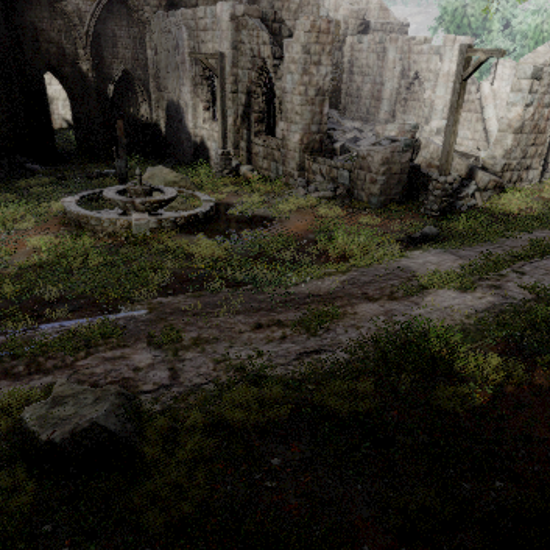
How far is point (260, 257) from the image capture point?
40.5ft

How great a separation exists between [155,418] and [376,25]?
128ft

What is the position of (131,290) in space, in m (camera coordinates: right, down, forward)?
(-2.88, 0.40, 10.52)

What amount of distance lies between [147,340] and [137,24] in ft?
89.7

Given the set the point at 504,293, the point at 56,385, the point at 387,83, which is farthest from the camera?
the point at 387,83

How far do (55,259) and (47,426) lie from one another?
20.8 feet

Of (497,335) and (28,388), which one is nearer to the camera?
(28,388)

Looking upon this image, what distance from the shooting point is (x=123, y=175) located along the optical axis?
20.3m

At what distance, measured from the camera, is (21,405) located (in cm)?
655

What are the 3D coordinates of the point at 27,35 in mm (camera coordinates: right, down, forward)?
(-11998, -11404, 27944)

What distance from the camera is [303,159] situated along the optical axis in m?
20.6

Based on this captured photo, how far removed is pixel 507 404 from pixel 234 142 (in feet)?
66.5

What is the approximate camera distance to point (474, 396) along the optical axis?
698 centimetres

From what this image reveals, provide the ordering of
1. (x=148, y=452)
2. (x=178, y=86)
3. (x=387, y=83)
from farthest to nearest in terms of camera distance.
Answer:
(x=387, y=83) → (x=178, y=86) → (x=148, y=452)

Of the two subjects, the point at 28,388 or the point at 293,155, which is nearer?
the point at 28,388

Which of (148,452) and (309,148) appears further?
(309,148)

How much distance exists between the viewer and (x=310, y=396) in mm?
6937

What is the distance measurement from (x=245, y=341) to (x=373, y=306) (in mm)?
2834

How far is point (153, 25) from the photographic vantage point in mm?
30852

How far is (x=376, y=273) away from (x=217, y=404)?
18.6 ft

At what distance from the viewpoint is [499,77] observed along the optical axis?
2852 centimetres

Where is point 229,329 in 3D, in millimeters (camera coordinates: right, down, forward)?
(-776, 1018, 8880)

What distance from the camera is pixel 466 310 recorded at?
30.6 ft
